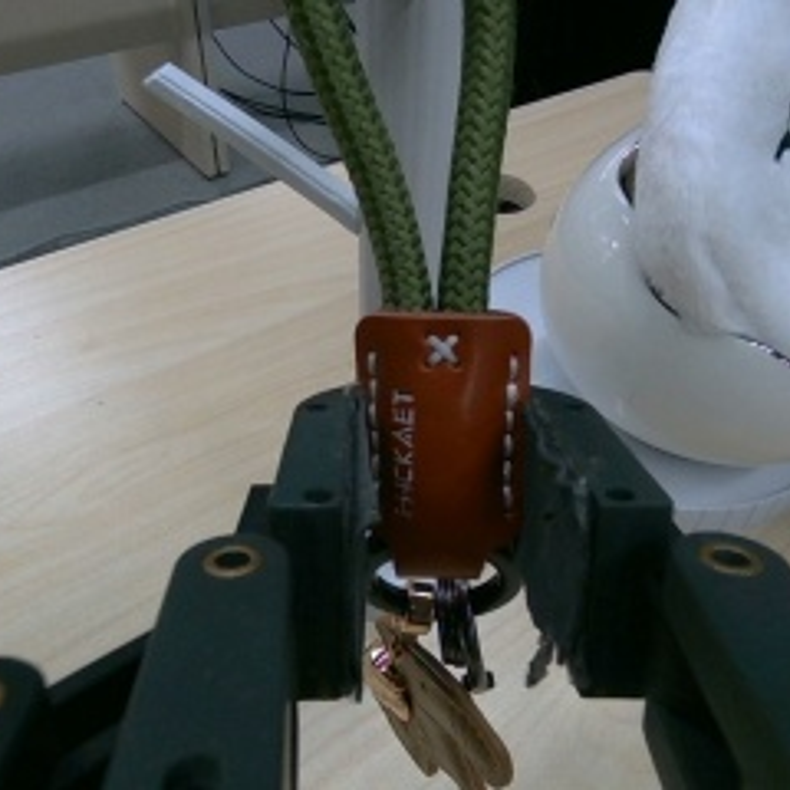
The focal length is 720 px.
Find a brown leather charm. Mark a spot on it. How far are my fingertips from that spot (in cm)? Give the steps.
Where the fingertips would meet: at (446, 442), depth ≈ 11.4 cm
Brown leather charm: at (439, 360), depth ≈ 9.6 cm
Forward = object depth − fingertip depth = 9.6 − 11.4 = -1.8 cm
Right of the fingertips ≈ -0.2 cm
Down from the fingertips ≈ -1.2 cm
Distance = √(forward² + right² + down²) = √((-1.8)² + (-0.2)² + (-1.2)²) = 2.2 cm
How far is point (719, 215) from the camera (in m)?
0.193
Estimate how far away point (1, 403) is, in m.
0.301
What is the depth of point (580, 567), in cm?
7.7
